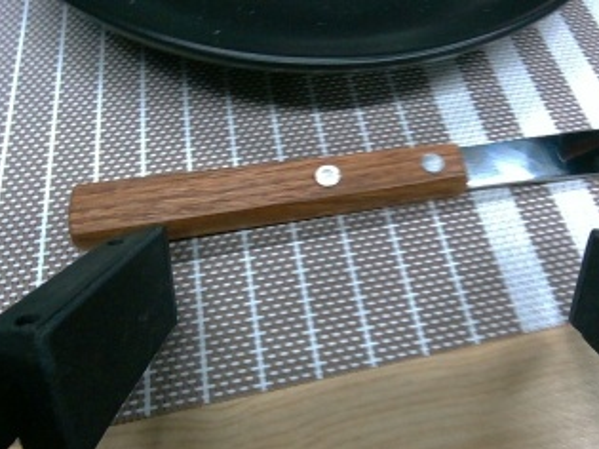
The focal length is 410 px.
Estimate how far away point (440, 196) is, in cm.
11.1
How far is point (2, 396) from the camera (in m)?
0.05
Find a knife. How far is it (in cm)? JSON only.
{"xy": [257, 195], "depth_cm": 10.0}
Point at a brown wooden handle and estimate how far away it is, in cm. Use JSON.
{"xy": [232, 198], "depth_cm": 9.9}
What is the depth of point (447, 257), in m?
0.11
